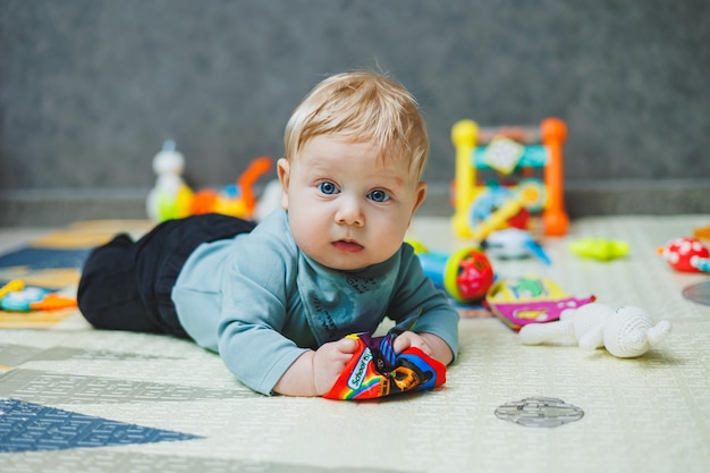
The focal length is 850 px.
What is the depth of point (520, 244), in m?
1.68
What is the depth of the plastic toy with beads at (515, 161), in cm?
196.6
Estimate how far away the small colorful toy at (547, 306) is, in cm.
128.7
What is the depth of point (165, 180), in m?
2.14
